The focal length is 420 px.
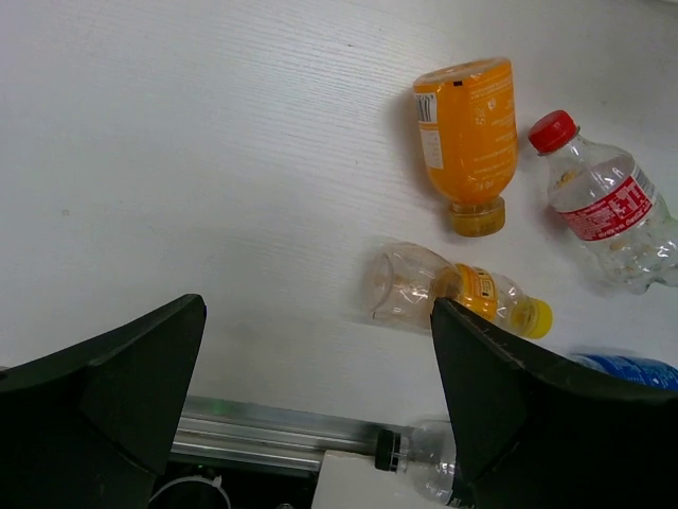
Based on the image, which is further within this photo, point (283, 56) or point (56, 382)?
point (283, 56)

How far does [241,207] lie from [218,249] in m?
0.037

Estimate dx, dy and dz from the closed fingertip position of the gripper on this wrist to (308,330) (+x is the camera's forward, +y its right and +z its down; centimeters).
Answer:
(18.8, -1.3, 4.1)

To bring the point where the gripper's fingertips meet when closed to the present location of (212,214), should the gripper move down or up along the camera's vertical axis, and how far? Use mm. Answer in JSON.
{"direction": "up", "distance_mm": 50}

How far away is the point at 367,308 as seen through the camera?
1.113 ft

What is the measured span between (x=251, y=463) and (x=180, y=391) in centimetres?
26.1

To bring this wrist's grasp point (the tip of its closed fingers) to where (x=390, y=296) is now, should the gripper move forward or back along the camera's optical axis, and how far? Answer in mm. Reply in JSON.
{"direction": "forward", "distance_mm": 134}

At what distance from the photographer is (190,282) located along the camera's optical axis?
1.052 ft

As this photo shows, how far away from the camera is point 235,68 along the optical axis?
0.298m

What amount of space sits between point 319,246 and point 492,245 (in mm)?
143

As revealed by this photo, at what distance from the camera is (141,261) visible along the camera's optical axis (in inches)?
12.36

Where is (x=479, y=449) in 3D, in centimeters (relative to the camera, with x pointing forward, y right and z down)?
(10.2, 3.7, 4.7)

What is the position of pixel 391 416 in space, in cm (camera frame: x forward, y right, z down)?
(35.7, 5.2, 13.6)

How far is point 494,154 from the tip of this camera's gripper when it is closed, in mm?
181

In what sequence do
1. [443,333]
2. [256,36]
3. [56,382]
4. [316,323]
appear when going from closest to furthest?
[56,382] < [443,333] < [256,36] < [316,323]

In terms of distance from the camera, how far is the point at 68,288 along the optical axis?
1.022ft

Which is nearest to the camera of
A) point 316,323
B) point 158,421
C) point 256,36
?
point 158,421

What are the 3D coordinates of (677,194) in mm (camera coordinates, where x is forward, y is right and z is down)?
(352, 297, -55)

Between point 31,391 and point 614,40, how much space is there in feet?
1.386

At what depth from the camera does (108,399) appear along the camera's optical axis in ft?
0.289

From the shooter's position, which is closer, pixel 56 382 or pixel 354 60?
pixel 56 382

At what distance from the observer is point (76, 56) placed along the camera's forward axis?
28.6 cm

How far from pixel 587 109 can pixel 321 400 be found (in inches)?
12.65

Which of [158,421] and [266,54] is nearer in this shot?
[158,421]

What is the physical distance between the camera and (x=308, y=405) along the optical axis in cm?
34.7

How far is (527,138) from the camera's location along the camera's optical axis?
1.085 ft
